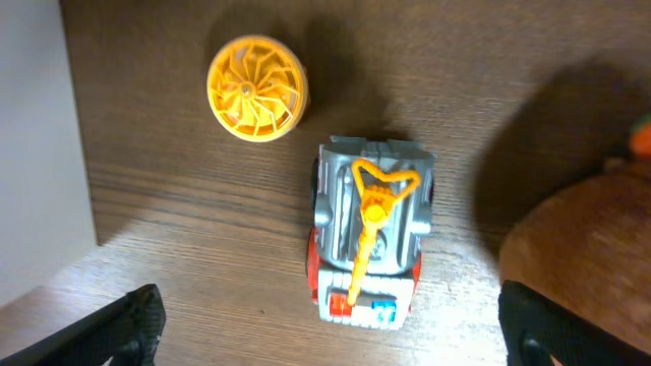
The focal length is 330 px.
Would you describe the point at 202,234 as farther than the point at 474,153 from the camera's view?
Yes

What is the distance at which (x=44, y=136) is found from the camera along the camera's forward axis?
183mm

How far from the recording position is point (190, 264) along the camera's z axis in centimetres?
22.9

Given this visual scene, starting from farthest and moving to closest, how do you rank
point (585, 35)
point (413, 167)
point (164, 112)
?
1. point (164, 112)
2. point (585, 35)
3. point (413, 167)

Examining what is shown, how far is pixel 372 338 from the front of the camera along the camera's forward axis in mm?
229

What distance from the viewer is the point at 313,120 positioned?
193 mm

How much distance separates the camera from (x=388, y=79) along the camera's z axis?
18.2cm

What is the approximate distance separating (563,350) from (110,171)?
0.25 m

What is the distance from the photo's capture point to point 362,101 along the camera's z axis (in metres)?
0.19

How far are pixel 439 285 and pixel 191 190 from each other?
6.76 inches

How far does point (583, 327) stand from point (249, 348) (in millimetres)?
227

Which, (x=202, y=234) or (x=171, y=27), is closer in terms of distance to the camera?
(x=171, y=27)

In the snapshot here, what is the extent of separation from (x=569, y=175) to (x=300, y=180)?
15.4 cm

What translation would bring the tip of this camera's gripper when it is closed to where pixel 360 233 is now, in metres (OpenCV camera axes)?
(0.015, -0.014, 0.037)

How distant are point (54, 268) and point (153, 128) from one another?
0.10 m

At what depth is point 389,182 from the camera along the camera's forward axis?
12.4 cm

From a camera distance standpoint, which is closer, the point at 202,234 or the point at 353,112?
the point at 353,112

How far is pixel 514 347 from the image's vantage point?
0.288 feet

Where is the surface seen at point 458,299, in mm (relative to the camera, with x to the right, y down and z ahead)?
(88, 76, 213)

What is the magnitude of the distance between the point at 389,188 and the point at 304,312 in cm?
14.3

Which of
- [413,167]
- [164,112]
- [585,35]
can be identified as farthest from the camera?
[164,112]

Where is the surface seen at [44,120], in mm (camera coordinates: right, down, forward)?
(-156, -34, 183)

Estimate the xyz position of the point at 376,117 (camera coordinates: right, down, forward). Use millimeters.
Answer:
(31, -37, 188)

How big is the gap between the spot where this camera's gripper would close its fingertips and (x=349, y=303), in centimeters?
4.9

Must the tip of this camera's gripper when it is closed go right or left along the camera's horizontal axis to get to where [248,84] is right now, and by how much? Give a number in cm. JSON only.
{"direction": "left", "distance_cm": 3.7}

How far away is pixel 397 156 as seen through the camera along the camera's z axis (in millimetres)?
128

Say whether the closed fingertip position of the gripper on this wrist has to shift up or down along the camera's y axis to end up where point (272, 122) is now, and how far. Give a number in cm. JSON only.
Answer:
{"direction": "up", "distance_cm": 6.5}
